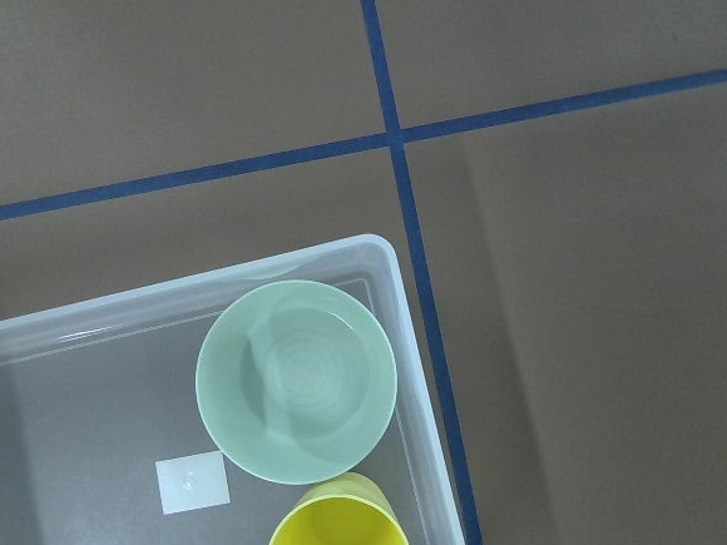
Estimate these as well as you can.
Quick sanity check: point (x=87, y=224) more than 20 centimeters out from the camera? Yes.
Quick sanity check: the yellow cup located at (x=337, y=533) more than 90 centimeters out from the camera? No.
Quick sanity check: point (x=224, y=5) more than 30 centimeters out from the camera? Yes.
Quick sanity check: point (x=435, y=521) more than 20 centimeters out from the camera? Yes.
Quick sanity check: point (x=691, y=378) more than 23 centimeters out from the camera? Yes.
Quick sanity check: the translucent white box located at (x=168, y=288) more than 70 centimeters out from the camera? No.
